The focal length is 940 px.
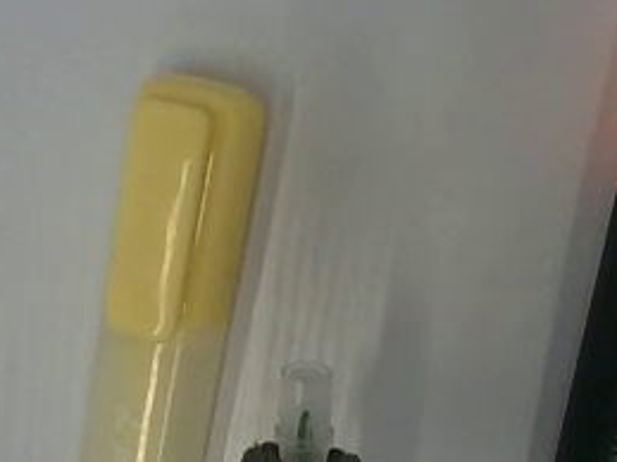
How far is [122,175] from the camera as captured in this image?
0.165 metres

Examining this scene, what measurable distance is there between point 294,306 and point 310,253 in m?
0.010

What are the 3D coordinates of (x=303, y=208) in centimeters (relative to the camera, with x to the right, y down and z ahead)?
(-0.1, -0.4, 16.9)

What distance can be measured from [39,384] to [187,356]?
4.0 cm

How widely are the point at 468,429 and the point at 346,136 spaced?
0.183ft

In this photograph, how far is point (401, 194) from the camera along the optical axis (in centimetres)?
16.4

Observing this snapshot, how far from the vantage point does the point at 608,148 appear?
0.501 feet

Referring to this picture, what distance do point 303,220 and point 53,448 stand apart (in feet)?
0.237

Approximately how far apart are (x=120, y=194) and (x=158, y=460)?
5.0 centimetres

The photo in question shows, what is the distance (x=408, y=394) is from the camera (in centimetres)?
16.6

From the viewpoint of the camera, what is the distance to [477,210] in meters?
0.160

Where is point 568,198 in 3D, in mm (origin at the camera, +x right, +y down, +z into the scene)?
(43, -5, 155)

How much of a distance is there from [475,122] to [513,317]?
34 mm

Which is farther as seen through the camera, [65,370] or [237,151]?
[65,370]

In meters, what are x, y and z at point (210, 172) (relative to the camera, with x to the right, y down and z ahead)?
(-0.017, -0.010, 0.162)

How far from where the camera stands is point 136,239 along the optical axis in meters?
0.163

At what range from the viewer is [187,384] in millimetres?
170

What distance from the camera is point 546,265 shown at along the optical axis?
0.515 ft

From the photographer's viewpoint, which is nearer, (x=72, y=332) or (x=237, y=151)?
(x=237, y=151)

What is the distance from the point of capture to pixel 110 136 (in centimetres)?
18.0
